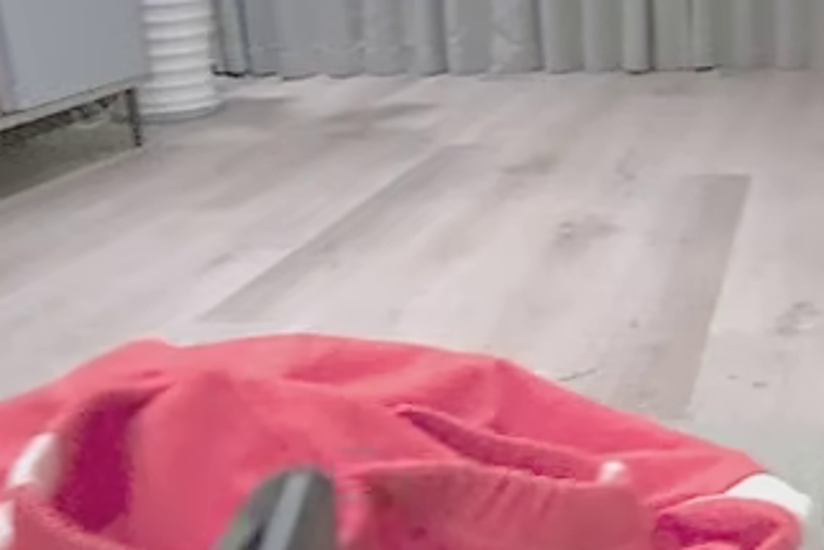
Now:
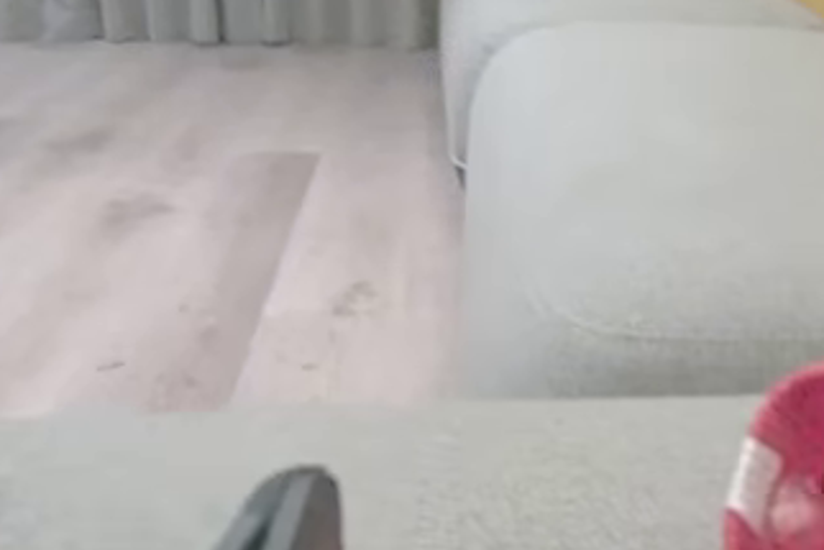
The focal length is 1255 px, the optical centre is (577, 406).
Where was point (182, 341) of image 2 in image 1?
[637, 355]
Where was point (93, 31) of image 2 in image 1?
[535, 63]
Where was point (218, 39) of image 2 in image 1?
[648, 67]
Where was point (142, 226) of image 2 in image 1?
[592, 245]
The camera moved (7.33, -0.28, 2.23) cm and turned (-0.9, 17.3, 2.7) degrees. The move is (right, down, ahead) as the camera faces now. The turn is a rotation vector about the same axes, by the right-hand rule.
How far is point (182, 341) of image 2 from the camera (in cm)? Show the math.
Match in image 1: (637, 355)
Lens distortion: small
With the camera's turn undone = (637, 355) rotated by (0.9, -17.3, -2.7) degrees = (248, 339)
Parallax in x = 248 - 182 = 66 px
Pixels from centre = 248 - 577 = -329 px
Depth = (focal length · move right - pixels from centre · move ahead) / parallax = (1255 · 7.33 - (-329) · 2.23) / 66 = (9199.15 - (-733.67)) / 66 = 9932.82 / 66 = 150.5 cm
